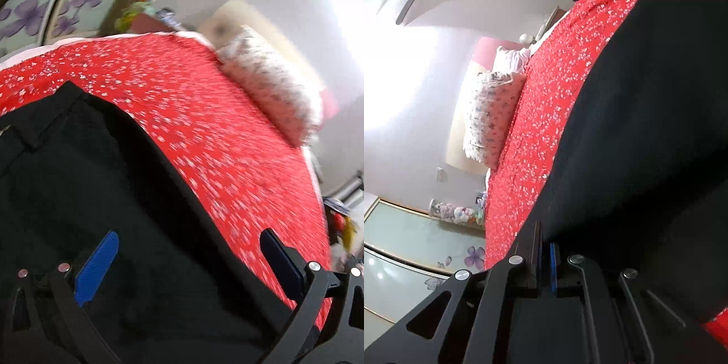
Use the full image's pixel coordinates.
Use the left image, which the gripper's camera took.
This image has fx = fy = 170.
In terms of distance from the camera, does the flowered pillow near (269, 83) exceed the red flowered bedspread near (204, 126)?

yes

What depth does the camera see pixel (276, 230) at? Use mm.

Around 368 mm.

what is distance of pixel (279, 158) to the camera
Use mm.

It's about 631 mm away.

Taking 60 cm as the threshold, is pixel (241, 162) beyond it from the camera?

no

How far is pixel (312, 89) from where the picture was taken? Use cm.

It's roughly 73.8 cm from the lens.

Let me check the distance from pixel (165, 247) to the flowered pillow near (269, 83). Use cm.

About 94.0 cm apart.

